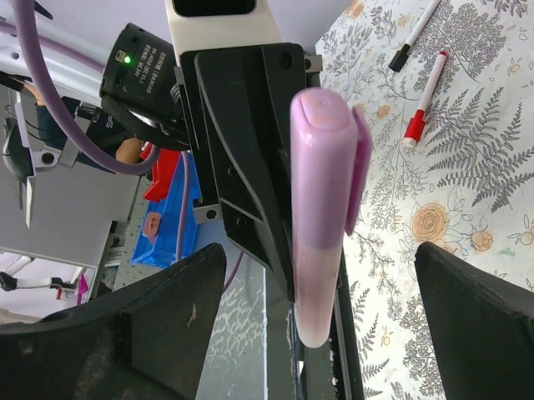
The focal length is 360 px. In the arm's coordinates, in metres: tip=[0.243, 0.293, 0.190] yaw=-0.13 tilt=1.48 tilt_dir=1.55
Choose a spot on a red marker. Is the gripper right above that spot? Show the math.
Red marker: at (413, 135)
Going straight down, the gripper lands at: (523, 320)
Error right in the picture ≈ -0.050 m
Error up in the picture ≈ 0.199 m
Picture right, in the arm's axes = (cos(yaw), sin(yaw)) = (cos(-0.13), sin(-0.13)) = (0.992, -0.130)
Picture up, in the arm's axes = (-sin(yaw), cos(yaw)) = (0.130, 0.992)
Move = error right · picture right + error up · picture up = -0.050 · (0.992, -0.130) + 0.199 · (0.130, 0.992) = (-0.024, 0.204) m
Goal = tip + move = (0.243, 0.293) + (-0.024, 0.204) = (0.219, 0.497) m
Distance to move = √((-0.024)² + 0.204²) = 0.205 m
Lined up (within 0.02 m)? 0.205 ≥ 0.02, so no
